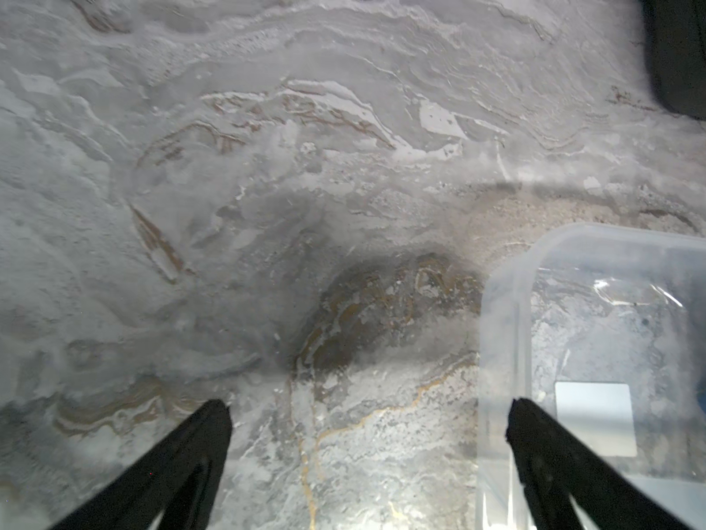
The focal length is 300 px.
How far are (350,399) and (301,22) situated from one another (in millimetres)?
229

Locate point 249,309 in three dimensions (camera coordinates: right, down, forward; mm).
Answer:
(-57, 23, 170)

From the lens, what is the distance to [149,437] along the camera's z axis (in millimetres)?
160

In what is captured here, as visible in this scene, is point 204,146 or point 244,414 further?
point 204,146

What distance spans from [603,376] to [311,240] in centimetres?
18.5

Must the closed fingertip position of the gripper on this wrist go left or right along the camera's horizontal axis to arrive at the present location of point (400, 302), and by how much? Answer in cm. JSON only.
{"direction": "right", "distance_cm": 2.1}

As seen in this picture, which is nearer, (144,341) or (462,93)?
(144,341)

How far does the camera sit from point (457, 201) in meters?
0.181

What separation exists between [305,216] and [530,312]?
144 millimetres

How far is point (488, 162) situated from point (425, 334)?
111 mm

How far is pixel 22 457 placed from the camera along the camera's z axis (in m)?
0.160

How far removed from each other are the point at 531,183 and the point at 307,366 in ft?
0.569

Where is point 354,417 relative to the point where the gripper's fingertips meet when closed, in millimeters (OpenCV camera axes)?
(-5, 29, 64)

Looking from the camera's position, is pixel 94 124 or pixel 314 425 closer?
pixel 314 425

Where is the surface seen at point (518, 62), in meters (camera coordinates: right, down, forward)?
(0.118, -0.134, 0.197)

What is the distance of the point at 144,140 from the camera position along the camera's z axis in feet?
0.609

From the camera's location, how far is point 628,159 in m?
0.186

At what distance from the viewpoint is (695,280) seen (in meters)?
0.173

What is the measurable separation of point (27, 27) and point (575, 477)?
13.65 inches

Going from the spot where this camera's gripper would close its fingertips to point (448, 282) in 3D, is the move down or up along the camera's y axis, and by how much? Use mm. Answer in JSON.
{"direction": "up", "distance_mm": 37}

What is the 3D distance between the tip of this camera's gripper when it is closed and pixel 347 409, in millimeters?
70

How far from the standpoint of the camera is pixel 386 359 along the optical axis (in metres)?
0.166

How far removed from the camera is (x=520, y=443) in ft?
0.295

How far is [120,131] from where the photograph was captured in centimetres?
18.7

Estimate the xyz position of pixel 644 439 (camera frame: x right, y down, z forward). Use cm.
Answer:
(16.4, 9.1, 15.9)
